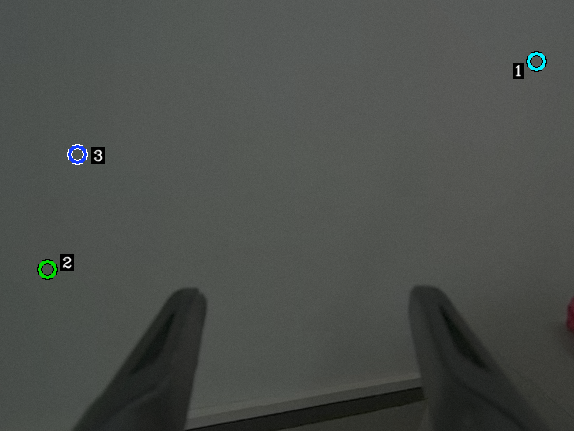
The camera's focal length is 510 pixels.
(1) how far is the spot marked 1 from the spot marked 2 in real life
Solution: approx 26.5 inches
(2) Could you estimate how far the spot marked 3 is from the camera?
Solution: The depth is 20.5 inches.
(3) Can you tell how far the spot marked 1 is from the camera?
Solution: Maybe 27.5 inches.
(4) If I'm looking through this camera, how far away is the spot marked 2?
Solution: 21.8 inches, roughly.
